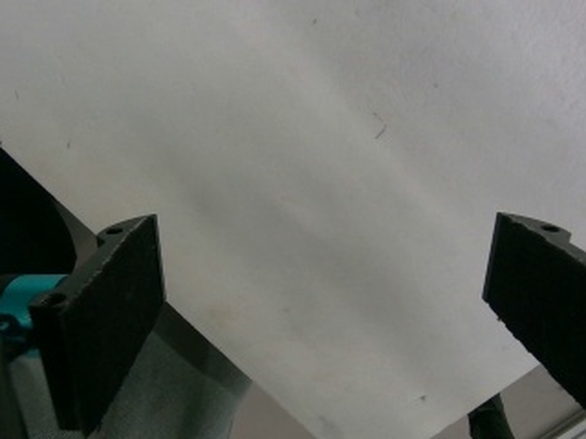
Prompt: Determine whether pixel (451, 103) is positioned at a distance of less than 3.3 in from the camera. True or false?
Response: False.

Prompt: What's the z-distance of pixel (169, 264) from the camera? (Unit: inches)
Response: The camera is 5.8 in from pixel (169, 264).

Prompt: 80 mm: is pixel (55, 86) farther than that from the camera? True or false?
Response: True.

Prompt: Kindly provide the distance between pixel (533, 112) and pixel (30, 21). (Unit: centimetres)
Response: About 17.0 cm.

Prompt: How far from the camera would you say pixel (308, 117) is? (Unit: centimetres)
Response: Maybe 13.4 cm.

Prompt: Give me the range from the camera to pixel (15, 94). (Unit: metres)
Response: Around 0.135 m.

